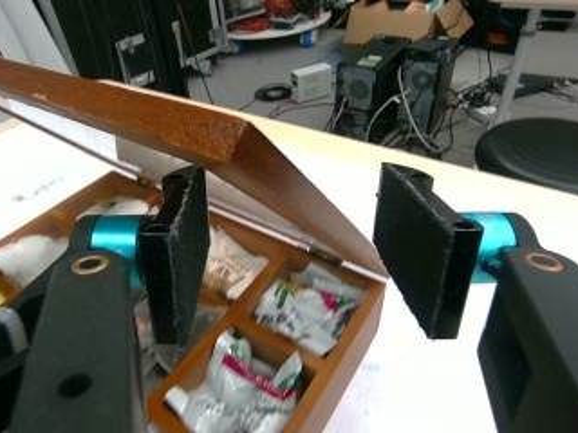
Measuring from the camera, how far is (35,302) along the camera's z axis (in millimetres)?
69

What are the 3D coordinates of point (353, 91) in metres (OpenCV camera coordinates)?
(0.250, -0.496, 1.568)

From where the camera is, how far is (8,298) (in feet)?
0.79

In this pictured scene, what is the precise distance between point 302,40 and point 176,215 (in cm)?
298.4

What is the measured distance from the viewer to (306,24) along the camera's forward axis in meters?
2.73

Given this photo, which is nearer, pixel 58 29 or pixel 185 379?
pixel 185 379

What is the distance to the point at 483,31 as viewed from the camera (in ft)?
8.16

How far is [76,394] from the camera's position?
0.152 feet

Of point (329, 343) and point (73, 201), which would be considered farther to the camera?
point (73, 201)

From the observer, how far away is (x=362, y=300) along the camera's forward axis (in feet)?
0.75

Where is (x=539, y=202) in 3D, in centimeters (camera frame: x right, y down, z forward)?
(22.5, -1.2, 36.9)

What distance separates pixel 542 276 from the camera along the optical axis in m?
0.07

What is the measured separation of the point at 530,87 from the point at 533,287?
2.36 m

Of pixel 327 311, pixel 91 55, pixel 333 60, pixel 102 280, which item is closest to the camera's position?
pixel 102 280

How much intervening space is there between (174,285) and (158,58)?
1944 millimetres

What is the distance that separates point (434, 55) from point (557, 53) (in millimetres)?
402

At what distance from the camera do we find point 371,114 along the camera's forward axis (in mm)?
1588

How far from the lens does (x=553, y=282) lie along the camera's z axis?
67 mm

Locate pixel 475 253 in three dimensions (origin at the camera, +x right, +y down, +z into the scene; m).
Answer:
(0.036, 0.007, 0.079)

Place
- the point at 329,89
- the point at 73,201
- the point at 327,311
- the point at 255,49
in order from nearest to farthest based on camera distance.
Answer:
the point at 327,311, the point at 73,201, the point at 329,89, the point at 255,49

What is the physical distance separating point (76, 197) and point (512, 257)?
316 millimetres

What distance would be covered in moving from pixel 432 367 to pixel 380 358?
32 mm

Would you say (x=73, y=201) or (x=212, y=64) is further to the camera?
(x=212, y=64)
